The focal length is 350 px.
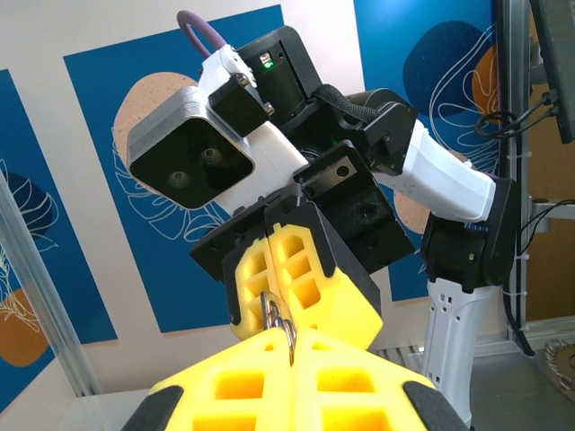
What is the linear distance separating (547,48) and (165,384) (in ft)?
1.894

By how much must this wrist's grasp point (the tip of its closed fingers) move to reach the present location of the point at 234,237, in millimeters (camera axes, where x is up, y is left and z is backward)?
(23, 30, -91)

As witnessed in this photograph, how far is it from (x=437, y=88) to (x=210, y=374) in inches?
26.95

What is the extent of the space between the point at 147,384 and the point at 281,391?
0.981m

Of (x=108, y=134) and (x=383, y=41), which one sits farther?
(x=108, y=134)

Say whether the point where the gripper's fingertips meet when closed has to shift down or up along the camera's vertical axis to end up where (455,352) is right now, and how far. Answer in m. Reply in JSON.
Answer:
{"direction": "down", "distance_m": 0.132}

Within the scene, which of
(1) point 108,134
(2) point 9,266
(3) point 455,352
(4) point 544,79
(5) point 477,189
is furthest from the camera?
(2) point 9,266

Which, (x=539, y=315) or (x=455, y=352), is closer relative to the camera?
(x=455, y=352)

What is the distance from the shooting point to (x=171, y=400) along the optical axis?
6.1 cm

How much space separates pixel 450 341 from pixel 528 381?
1.262 feet

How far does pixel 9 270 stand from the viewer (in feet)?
2.449

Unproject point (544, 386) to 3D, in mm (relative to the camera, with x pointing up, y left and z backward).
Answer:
(-316, -472, -645)

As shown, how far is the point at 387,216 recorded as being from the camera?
18.2 cm

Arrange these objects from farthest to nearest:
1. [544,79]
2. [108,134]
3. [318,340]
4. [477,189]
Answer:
[108,134]
[544,79]
[477,189]
[318,340]

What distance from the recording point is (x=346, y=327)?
0.125 meters

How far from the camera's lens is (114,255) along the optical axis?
77.8 centimetres

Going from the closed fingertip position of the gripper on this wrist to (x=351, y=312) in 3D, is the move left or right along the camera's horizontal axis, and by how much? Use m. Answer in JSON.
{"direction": "right", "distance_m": 0.021}

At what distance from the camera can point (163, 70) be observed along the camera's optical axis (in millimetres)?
646

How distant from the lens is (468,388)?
1.459 ft

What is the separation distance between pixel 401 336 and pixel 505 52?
601mm

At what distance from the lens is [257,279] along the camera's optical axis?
0.151 meters

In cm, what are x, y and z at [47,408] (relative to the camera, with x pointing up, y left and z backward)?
(-43.3, 53.9, -78.4)

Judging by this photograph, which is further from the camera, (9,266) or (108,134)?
(9,266)

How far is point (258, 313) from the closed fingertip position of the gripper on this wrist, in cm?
5.2

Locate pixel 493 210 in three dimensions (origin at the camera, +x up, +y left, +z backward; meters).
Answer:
(0.005, -0.231, -0.394)

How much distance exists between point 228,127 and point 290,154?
0.048 meters

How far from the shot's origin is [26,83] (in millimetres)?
663
